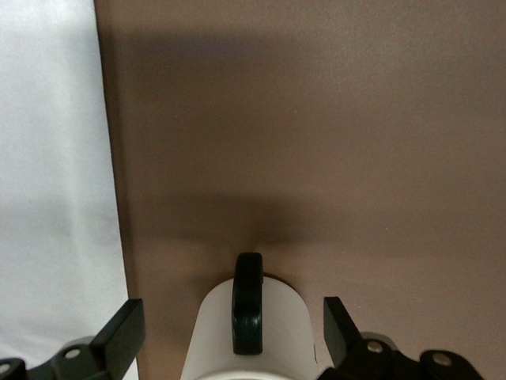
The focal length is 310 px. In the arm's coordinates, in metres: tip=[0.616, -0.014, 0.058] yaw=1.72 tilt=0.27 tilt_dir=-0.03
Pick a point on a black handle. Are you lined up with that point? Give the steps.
Black handle: at (247, 292)
Spot straight below the gripper: (236, 289)
Offset right in the image ≈ 0.006 m
Offset up in the image ≈ -0.001 m
Image right, in the arm's axes = (cos(yaw), sin(yaw)) = (cos(1.72), sin(1.72)) = (-0.149, 0.989)
Image up, in the arm's axes = (-sin(yaw), cos(yaw)) = (-0.989, -0.149)
Move = offset right × image right + offset up × image up = 0.006 × (-0.149, 0.989) + (-0.001) × (-0.989, -0.149) = (0.000, 0.006) m
New position = tip + move = (0.616, -0.014) + (0.000, 0.006) = (0.616, -0.008) m
Distance to move = √(0.000² + 0.006²) = 0.006 m
Lined up (within 0.02 m)? 0.006 < 0.02, so yes
